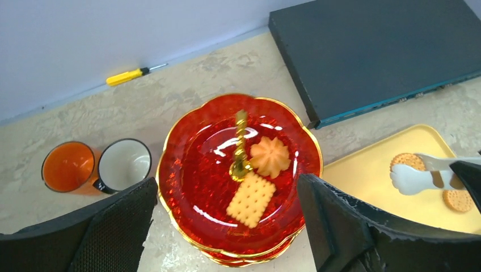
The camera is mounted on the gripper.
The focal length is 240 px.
1. Suppose the robot spins its wrist half a turn around the camera's viewing axis. Would the square biscuit then appear right or left of the orange mug near 71,161?
left
2. If you ran a tape measure from the lens to each object, which of the orange mug near 71,161 or the square biscuit would give the larger reading?
the orange mug
3. Which side of the image, right or left, is farther from the orange mug near 71,161?
right
4. Applying a synthetic depth-of-field filter focused right near the lens, which would lose more detail, the square biscuit or the orange mug near 71,161?
the orange mug
5. The arm must reach the white mug near 126,157, starting from the square biscuit; which direction across the image is that, right or left?
left
6. If y coordinates were measured upward from the bottom edge of the photo, which of the white mug near 126,157 or the square biscuit would have the larger y?
the white mug
